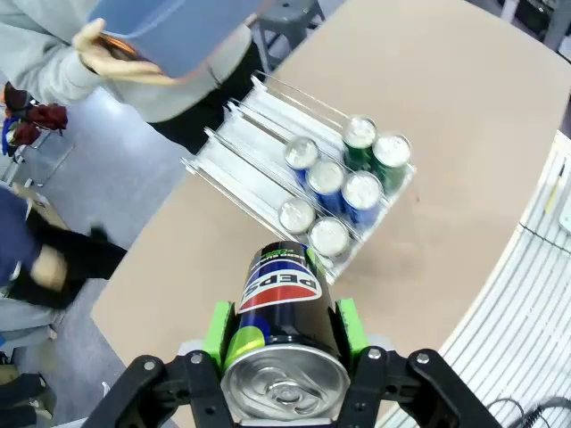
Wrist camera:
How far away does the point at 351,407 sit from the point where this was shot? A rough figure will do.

Somewhere near 8 centimetres.

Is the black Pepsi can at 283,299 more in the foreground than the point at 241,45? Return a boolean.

True

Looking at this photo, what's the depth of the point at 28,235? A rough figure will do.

80 centimetres or so.

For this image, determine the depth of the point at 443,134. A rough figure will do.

About 54 centimetres.

